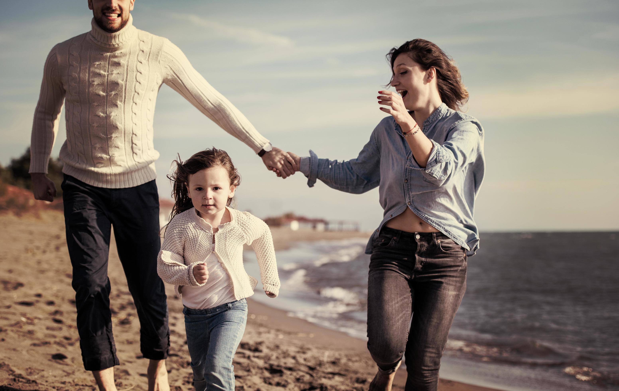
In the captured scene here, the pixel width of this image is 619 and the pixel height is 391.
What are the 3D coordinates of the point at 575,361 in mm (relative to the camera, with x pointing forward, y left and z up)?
(6672, -3632, -2274)

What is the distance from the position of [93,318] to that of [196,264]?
37.5 inches

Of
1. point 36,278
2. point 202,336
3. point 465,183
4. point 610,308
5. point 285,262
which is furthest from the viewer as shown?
point 285,262

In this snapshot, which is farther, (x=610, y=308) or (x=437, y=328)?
(x=610, y=308)

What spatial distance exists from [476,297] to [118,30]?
1273 cm

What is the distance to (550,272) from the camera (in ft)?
76.5

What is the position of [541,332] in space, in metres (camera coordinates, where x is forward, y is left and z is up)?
(8.92, -4.24, -2.49)

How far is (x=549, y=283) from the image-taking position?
1841 cm

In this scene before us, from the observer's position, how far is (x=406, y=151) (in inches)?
114

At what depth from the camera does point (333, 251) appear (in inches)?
1048

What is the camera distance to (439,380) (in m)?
4.91

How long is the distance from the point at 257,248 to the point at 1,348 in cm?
276

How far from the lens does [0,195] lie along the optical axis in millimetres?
17312

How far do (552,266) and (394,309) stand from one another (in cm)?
2809

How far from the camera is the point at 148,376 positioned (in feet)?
10.6

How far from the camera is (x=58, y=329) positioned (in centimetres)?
482

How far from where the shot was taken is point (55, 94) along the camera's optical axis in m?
3.10

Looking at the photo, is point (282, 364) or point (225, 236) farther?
point (282, 364)

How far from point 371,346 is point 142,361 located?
2434 mm

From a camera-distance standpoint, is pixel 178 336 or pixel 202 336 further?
pixel 178 336

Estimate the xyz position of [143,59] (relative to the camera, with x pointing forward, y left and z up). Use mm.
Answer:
(3045, 1034, 846)

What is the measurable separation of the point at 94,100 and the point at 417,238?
2.08 m

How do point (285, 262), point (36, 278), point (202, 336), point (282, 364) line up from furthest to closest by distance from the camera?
point (285, 262) > point (36, 278) > point (282, 364) > point (202, 336)
